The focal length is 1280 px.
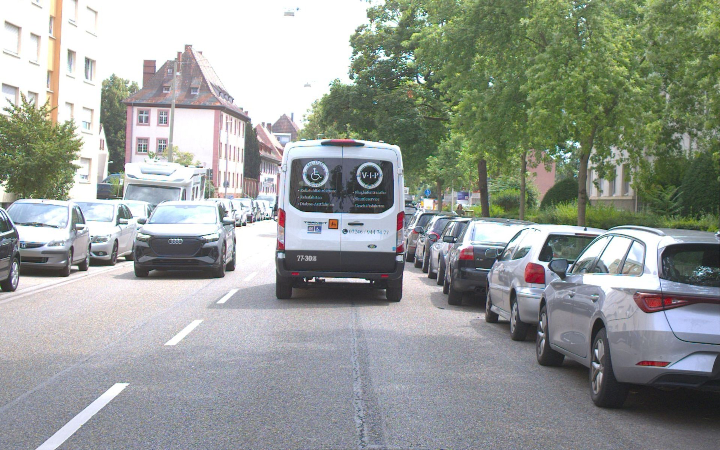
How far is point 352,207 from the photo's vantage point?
18.9 m

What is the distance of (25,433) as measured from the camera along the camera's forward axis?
27.7 feet

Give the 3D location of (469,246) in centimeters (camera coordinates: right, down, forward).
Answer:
(186, 43, 2131)

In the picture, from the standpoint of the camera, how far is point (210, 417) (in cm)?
907

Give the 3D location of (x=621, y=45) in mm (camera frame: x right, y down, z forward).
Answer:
(7039, -4640, 34255)

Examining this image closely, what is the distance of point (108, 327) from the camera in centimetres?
1602

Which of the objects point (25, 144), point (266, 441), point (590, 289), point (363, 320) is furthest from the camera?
point (25, 144)

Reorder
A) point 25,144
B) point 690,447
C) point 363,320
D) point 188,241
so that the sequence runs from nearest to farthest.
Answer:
1. point 690,447
2. point 363,320
3. point 188,241
4. point 25,144

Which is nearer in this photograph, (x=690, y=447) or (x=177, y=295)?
(x=690, y=447)

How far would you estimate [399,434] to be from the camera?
8.51 metres

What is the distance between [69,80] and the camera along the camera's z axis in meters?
65.9

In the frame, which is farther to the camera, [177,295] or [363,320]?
[177,295]

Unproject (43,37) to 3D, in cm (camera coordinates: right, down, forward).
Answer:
(-1486, -859, 6073)

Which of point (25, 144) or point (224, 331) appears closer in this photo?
point (224, 331)

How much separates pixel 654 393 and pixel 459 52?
92.7 feet

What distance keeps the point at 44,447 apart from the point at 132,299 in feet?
44.2

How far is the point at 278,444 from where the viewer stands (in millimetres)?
8007

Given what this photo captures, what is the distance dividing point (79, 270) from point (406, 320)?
10.6 metres

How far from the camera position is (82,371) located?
11.6 meters

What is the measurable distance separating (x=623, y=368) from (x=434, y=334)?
6.18m

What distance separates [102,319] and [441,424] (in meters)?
9.22

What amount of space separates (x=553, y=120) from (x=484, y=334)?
18048 millimetres

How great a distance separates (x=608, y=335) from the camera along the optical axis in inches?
413
